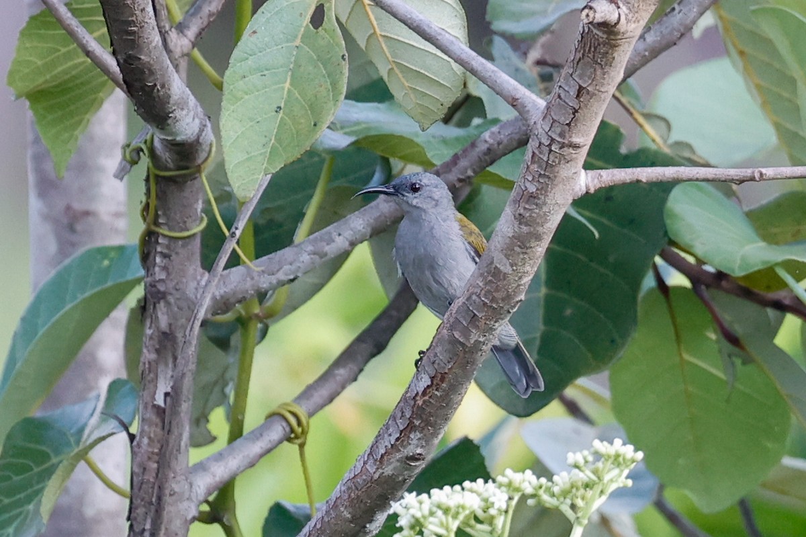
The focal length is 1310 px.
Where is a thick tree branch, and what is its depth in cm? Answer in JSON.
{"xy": [357, 225], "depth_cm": 52.7}
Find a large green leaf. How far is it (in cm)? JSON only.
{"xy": [586, 277], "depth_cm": 60.3}
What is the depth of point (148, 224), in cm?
48.8
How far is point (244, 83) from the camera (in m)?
0.427
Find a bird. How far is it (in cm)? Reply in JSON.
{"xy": [448, 262], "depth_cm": 69.0}
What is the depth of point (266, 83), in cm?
43.1
